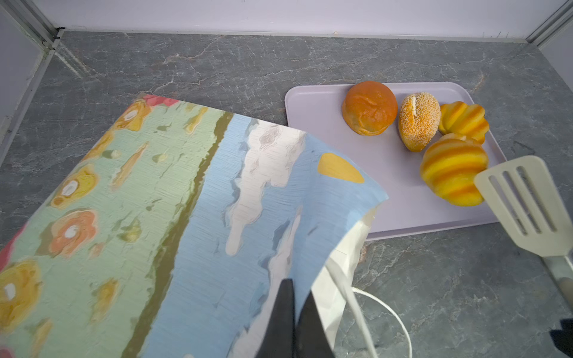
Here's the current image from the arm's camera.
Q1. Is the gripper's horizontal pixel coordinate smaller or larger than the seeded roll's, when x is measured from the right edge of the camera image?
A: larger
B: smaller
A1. A

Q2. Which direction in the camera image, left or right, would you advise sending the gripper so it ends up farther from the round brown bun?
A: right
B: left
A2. B

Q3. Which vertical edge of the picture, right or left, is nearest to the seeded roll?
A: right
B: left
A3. A

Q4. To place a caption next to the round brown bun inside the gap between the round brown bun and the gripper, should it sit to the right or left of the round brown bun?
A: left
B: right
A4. A

